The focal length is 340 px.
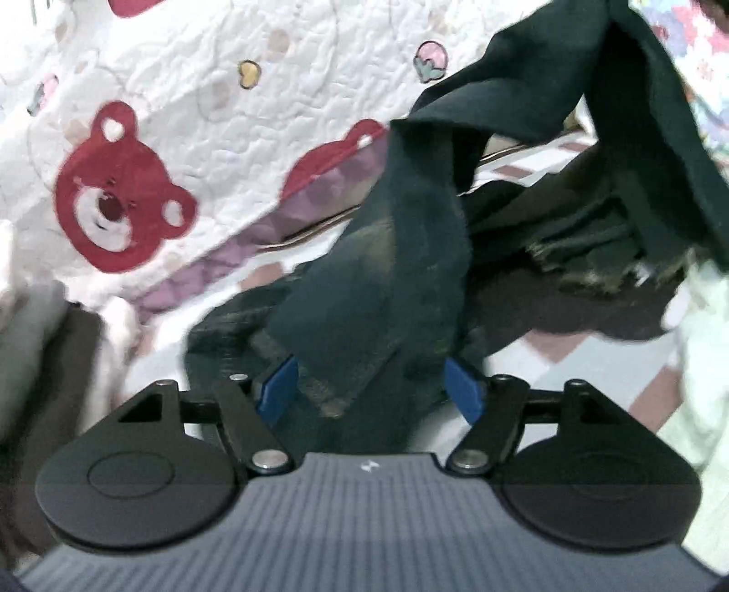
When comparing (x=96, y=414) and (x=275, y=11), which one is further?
(x=275, y=11)

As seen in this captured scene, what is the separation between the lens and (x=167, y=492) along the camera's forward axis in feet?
0.149

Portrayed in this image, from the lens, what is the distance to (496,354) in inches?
9.68

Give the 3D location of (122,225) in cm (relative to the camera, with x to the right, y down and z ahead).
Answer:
(-36.4, -9.0, 40.5)

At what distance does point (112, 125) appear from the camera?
329 millimetres

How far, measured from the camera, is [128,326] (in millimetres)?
386

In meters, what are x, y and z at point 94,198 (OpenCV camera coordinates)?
(-0.401, -0.127, 0.368)

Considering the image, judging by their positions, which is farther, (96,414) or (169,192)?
(169,192)

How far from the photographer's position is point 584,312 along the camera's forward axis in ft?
0.818

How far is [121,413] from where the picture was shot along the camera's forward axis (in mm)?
68

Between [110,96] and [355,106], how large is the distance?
0.354 metres

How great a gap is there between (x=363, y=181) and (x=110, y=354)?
16.84 inches

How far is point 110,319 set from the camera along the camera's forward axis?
368mm

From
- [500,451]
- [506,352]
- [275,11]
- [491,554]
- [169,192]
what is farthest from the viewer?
[169,192]

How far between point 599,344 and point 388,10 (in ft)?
1.578

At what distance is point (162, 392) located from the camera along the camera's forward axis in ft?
0.271

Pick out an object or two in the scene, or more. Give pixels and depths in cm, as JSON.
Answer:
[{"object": "checked sheet", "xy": [606, 364], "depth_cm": 20.5}]

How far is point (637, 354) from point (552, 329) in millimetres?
78
